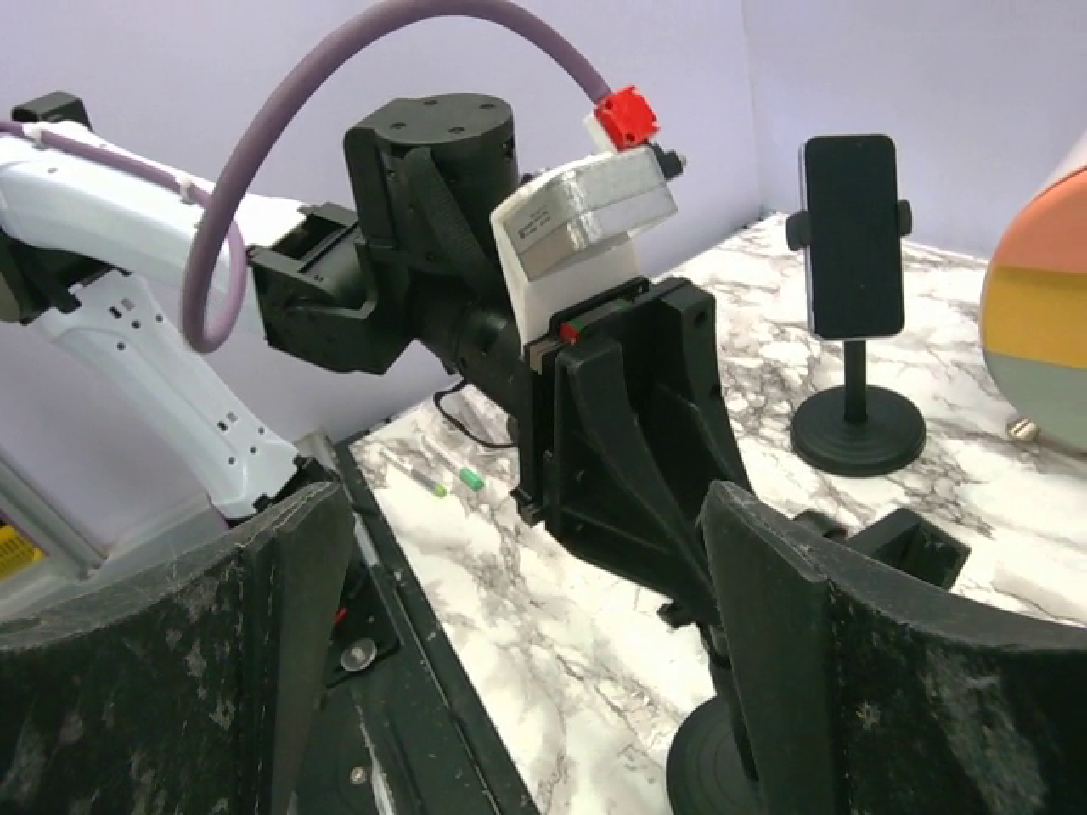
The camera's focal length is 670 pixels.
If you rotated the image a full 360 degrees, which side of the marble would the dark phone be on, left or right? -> right
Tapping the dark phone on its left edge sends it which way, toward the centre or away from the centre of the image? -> away from the centre
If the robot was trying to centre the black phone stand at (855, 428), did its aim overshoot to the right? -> no
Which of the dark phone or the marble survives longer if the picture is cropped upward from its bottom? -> the dark phone
